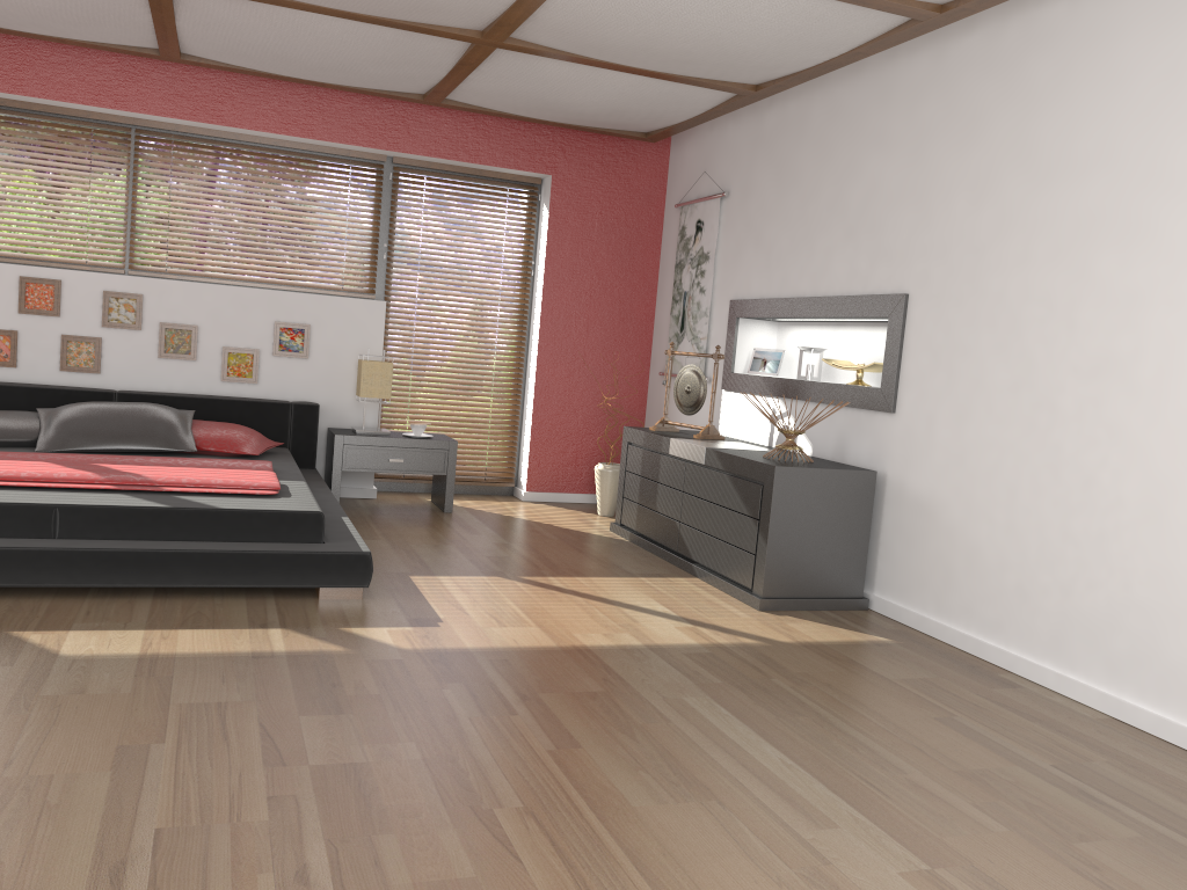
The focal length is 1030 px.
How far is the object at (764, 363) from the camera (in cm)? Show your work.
Edges: (749, 372), (783, 351)
Physical size: about 22.4 cm
Apparent size = sqrt((783 - 749)^2 + (372 - 351)^2) = 40 px
Distance = focal length * physical size / apparent size = 1030 * 22.4 / 40 = 576.8 cm
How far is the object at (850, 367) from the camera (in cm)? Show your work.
Edges: (822, 360), (883, 365)
Physical size: about 28.7 cm
Apparent size = sqrt((883 - 822)^2 + (365 - 360)^2) = 61 px
Distance = focal length * physical size / apparent size = 1030 * 28.7 / 61 = 484.6 cm
